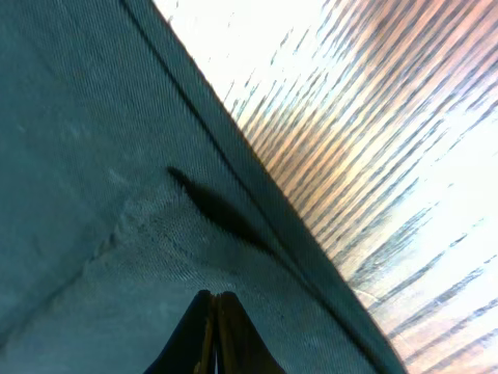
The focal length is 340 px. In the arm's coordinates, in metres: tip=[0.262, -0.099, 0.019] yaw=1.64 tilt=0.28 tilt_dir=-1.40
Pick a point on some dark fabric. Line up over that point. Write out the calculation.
Dark fabric: pixel (42, 156)
Going straight down, the gripper lands at: (235, 254)
Error right in the image ≈ -0.077 m
Error up in the image ≈ 0.026 m
Image right, in the arm's axes = (cos(yaw), sin(yaw)) = (cos(1.64), sin(1.64)) = (-0.069, 0.998)
Image up, in the arm's axes = (-sin(yaw), cos(yaw)) = (-0.998, -0.069)
Move = error right × image right + error up × image up = -0.077 × (-0.069, 0.998) + 0.026 × (-0.998, -0.069) = (-0.021, -0.079) m
Target = tip + move = (0.262, -0.099) + (-0.021, -0.079) = (0.241, -0.178) m
Distance to move = √((-0.021)² + (-0.079)²) = 0.082 m
Already lined up (within 0.02 m)? 0.082 ≥ 0.02, so no
